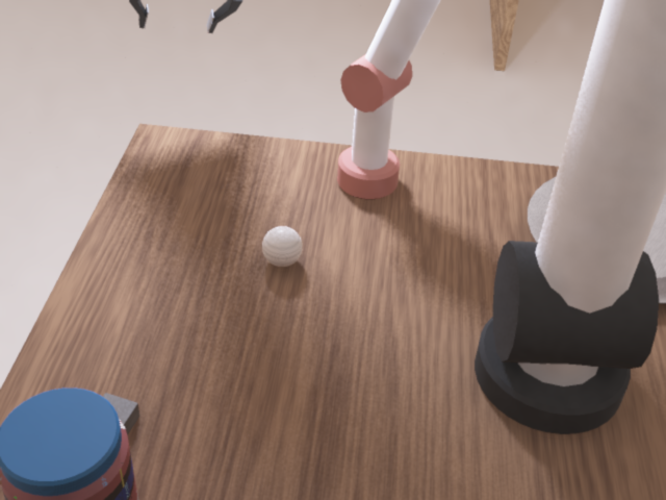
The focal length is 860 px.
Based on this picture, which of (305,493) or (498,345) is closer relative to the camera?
(305,493)

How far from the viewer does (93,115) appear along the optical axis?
2.791 meters

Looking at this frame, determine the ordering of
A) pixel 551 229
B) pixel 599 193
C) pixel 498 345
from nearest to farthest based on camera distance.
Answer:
pixel 599 193 → pixel 551 229 → pixel 498 345

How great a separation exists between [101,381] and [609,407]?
1.499ft

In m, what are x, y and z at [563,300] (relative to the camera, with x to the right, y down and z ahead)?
(0.188, 0.041, 0.699)

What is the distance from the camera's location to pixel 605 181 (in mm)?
618

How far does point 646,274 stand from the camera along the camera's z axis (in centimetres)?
70.9

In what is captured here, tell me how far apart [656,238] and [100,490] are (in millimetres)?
692

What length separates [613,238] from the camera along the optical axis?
2.121 feet

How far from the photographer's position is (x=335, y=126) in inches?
110.61

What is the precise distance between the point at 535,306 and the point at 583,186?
116 millimetres

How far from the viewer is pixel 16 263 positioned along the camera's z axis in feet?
7.343

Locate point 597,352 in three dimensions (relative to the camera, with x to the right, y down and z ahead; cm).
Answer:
(22.1, 8.6, 71.4)

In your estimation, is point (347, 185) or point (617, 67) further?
point (347, 185)

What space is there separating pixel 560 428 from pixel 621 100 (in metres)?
0.313

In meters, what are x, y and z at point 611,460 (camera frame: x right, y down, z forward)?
(0.242, 0.183, 0.745)

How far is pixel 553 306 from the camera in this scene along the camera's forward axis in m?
0.699

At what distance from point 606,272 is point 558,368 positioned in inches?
4.61

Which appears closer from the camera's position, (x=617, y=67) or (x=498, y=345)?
(x=617, y=67)

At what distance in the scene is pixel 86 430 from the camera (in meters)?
0.559

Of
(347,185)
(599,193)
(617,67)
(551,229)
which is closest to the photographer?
(617,67)

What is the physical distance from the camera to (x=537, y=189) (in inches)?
41.12

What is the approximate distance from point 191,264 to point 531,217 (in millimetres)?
385
